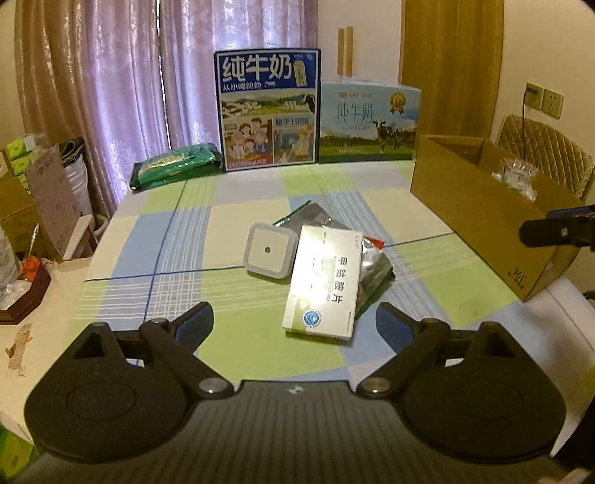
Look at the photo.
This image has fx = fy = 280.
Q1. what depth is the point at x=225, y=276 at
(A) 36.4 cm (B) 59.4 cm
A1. A

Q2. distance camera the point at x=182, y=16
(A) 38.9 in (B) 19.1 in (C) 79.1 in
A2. A

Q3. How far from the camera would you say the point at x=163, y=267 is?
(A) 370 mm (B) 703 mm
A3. A

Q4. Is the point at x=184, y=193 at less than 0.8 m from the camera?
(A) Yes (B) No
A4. A

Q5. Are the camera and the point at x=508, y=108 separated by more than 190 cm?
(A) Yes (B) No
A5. B

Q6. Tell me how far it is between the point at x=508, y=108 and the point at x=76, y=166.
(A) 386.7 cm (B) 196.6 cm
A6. B

